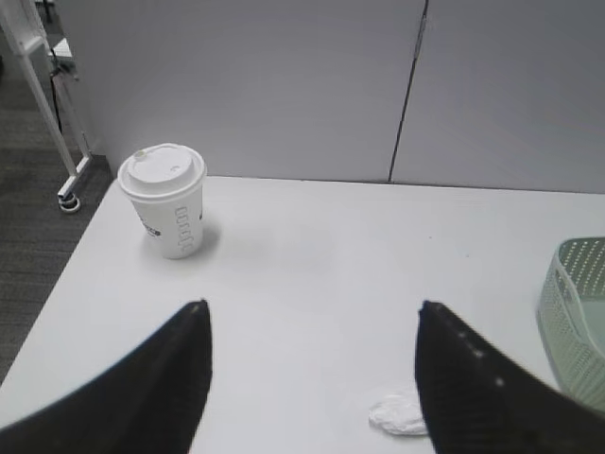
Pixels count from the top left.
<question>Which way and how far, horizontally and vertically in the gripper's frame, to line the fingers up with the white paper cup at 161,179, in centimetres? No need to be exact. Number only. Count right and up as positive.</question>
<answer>[-15, -6]</answer>
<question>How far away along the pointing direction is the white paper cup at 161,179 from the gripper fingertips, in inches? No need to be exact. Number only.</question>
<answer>14</answer>
